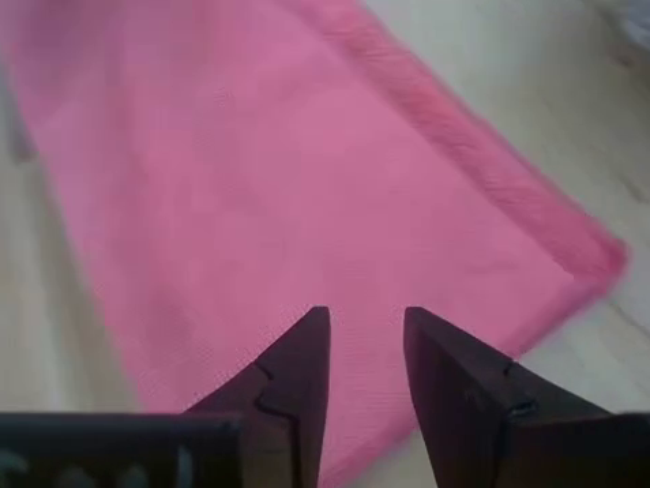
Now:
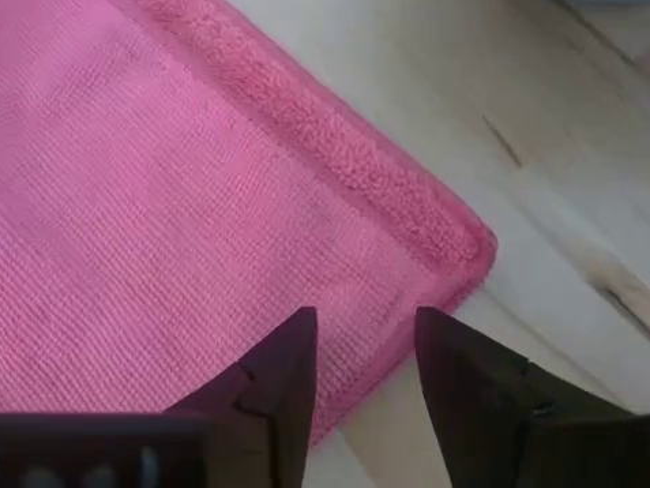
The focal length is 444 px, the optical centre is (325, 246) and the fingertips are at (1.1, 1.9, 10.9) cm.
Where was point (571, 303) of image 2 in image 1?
out of view
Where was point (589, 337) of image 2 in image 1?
out of view
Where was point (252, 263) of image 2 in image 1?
[420, 247]
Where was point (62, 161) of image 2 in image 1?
[264, 145]
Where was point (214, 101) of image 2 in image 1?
[389, 120]
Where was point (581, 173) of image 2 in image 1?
out of view
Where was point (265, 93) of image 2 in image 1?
[433, 118]
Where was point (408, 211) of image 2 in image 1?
[550, 225]
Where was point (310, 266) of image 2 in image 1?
[467, 256]
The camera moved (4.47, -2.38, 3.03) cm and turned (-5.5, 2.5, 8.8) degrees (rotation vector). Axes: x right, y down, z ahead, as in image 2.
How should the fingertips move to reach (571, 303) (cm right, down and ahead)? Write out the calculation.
In image 1: out of view, so can't triangulate
Estimated depth ~ 11.6 cm
Right of the camera = (x - centre x) * depth / focal length = (571 - 325) * 11.6 / 444 = 6.4 cm
Down from the camera = (y - centre y) * depth / focal length = (303 - 246) * 11.6 / 444 = 1.5 cm
From the fingertips = (right, down, depth) - fingertips = (6.4, 1.5, 11.6) - (1.1, 1.9, 10.9) = (5.3, -0.4, 0.7) cm
Would closing now pinch that exact spot? no
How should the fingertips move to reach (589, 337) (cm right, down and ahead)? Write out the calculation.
In image 1: out of view, so can't triangulate
Estimated depth ~ 11.4 cm
Right of the camera = (x - centre x) * depth / focal length = (589 - 325) * 11.4 / 444 = 6.8 cm
Down from the camera = (y - centre y) * depth / focal length = (337 - 246) * 11.4 / 444 = 2.3 cm
From the fingertips = (right, down, depth) - fingertips = (6.8, 2.3, 11.4) - (1.1, 1.9, 10.9) = (5.7, 0.4, 0.5) cm
Would closing now pinch that exact spot? no
